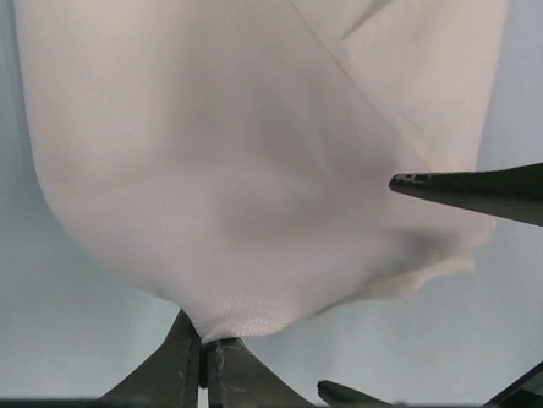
### How far forward is the napkin at [243, 146], measured from the fingertips along where the gripper points (cm)?
6.5 centimetres.

### Am I to the right of the napkin at [243, 146], meaning I should slide left? (yes/no)
No.

